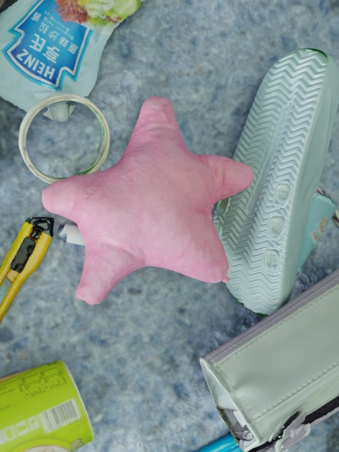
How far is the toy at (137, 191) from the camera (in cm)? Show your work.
Edges: (44, 189), (245, 189)
Actual size ≈ 18.3 cm
Size in pixels = 245 − 44 = 201 px
Focal length ≈ 620 px
Depth = focal length × actual size ÷ size in pixels = 620 × 18.3 ÷ 201 = 56.4 cm
